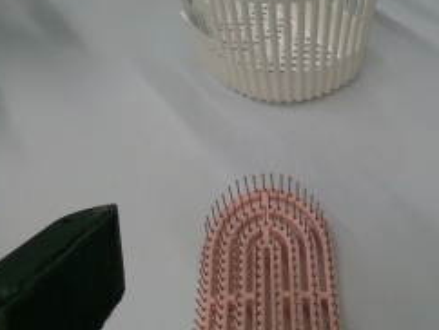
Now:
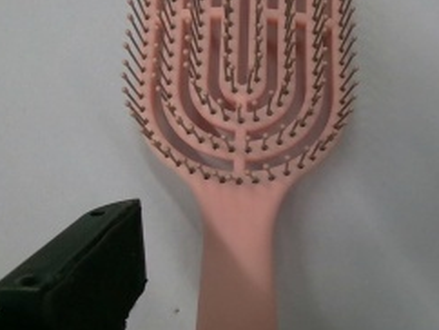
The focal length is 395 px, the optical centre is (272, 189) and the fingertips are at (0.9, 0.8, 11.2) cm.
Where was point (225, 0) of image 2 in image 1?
[255, 288]
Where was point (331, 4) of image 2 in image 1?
[325, 282]
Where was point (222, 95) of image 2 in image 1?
out of view
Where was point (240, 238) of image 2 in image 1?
out of view
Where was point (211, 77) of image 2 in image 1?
out of view
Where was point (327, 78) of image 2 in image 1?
out of view
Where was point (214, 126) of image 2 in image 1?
out of view
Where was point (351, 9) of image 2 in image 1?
[339, 284]
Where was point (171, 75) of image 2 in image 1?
out of view
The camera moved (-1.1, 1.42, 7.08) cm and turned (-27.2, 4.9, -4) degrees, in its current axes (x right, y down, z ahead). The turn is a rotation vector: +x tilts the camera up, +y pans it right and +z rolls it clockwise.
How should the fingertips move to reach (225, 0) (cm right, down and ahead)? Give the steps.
In image 1: (255, 288)
Lens distortion: small
With the camera's turn undone = (255, 288) rotated by (27.2, -4.9, 4) degrees = (220, 94)
Parallax in y = 94 - 0 = 94 px
Pixels from centre = 94 - 189 = -95 px
Depth = (focal length * move down - pixels from centre * move ahead) / parallax = (395 * 1.42 - (-95) * 7.08) / 94 = (560.9 - (-672.6)) / 94 = 1233.5 / 94 = 13.1 cm
Right of the camera = (x - centre x) * depth / focal length = (225 - 272) * 13.1 / 395 = -1.6 cm
Down from the camera = (y - centre y) * depth / focal length = (0 - 189) * 13.1 / 395 = -6.3 cm
From the fingertips = (right, down, depth) - fingertips = (-1.6, -6.3, 13.1) - (0.9, 0.8, 11.2) = (-2.5, -7.1, 1.9) cm
Between the fingers? no
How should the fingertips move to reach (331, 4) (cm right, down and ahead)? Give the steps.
In image 1: (325, 282)
Lens distortion: small
With the camera's turn undone = (325, 282) rotated by (27.2, -4.9, 4) degrees = (290, 93)
Parallax in y = 93 - 4 = 89 px
Pixels from centre = 93 - 189 = -96 px
Depth = (focal length * move down - pixels from centre * move ahead) / parallax = (395 * 1.42 - (-96) * 7.08) / 89 = (560.9 - (-679.68)) / 89 = 1240.58 / 89 = 13.9 cm
Right of the camera = (x - centre x) * depth / focal length = (331 - 272) * 13.9 / 395 = 2.1 cm
Down from the camera = (y - centre y) * depth / focal length = (4 - 189) * 13.9 / 395 = -6.5 cm
From the fingertips = (right, down, depth) - fingertips = (2.1, -6.5, 13.9) - (0.9, 0.8, 11.2) = (1.2, -7.3, 2.7) cm
Between the fingers? no
